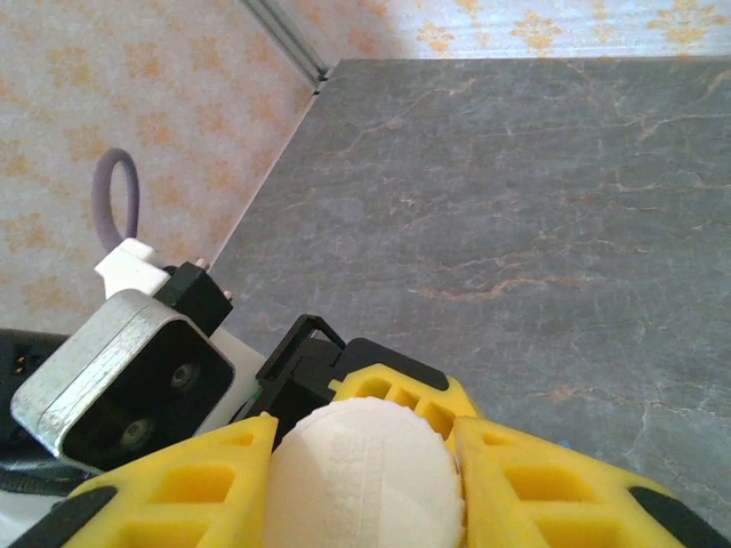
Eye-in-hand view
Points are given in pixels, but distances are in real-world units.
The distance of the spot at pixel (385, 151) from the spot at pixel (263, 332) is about 29.2cm.
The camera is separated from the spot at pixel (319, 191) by 64.5cm.
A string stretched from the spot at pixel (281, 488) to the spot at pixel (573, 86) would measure 52.8cm.
